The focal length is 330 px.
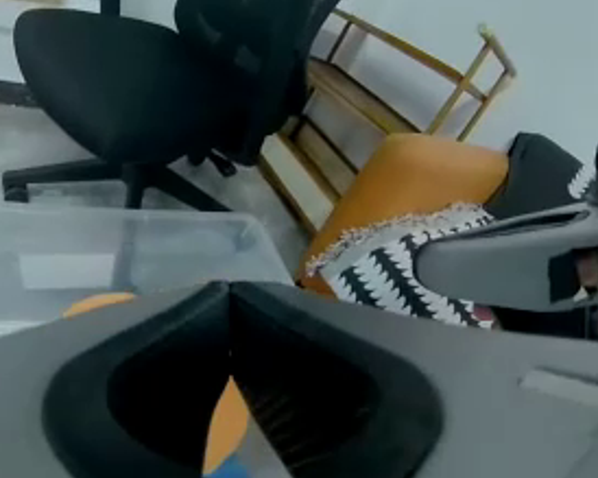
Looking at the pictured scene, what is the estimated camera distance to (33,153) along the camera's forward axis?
719 millimetres

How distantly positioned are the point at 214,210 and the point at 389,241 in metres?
0.470

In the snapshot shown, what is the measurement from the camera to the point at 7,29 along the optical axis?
574 millimetres

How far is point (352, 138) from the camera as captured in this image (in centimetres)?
126.6

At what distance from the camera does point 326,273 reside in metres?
0.646

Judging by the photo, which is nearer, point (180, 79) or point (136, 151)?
point (136, 151)

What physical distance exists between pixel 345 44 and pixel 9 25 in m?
1.246

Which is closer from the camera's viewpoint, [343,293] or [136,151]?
[136,151]

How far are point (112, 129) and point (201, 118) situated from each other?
0.154m

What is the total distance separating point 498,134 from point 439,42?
37.9 centimetres

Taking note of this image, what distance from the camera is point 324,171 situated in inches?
51.02

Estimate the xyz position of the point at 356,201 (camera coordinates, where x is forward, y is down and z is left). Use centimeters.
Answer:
(63.4, -6.7, -11.0)

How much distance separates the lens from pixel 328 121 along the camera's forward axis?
4.338 ft

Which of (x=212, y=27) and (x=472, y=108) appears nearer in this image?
(x=212, y=27)

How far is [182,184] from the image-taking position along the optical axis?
0.813m

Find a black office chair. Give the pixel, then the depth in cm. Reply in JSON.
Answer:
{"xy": [206, 40], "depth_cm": 68.6}

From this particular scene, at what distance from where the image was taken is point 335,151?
1.277 m

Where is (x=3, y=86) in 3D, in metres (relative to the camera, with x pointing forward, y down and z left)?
(0.695, -0.414, 0.920)
